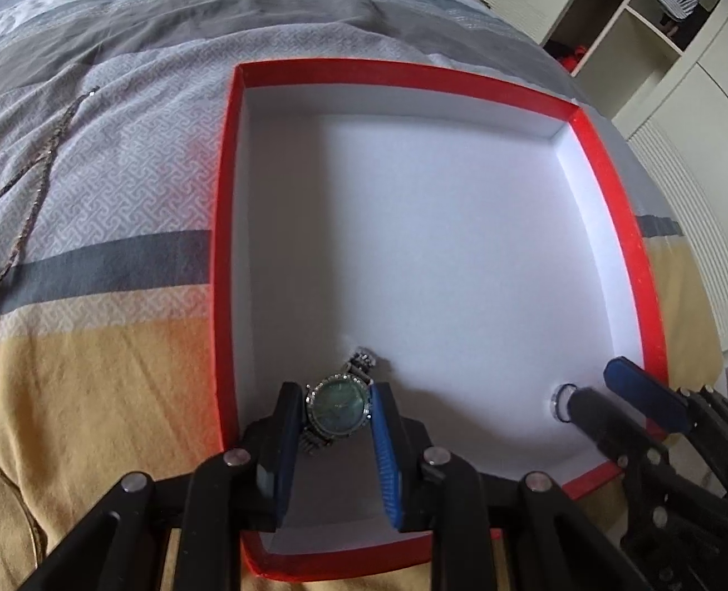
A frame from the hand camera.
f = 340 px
the point at (597,296) camera range: 7.0 inches.
the point at (391,285) camera range: 5.7 inches.
the point at (430,237) camera range: 6.2 inches.
the point at (62,351) camera range: 3.5 inches.
